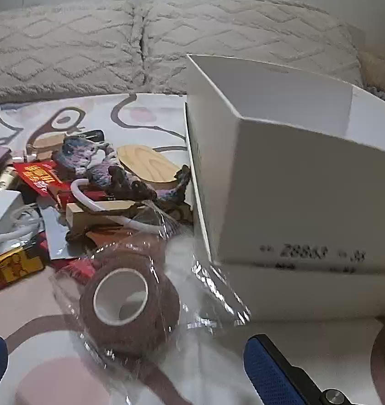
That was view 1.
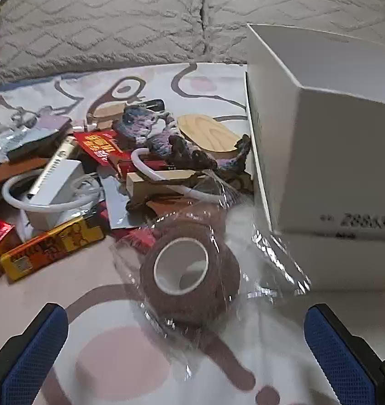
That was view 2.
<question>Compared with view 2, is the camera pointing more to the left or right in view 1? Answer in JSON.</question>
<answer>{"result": "right"}</answer>
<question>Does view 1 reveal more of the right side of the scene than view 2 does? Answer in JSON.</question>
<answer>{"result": "yes"}</answer>
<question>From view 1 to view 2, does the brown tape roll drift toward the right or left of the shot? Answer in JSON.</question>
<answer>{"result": "right"}</answer>
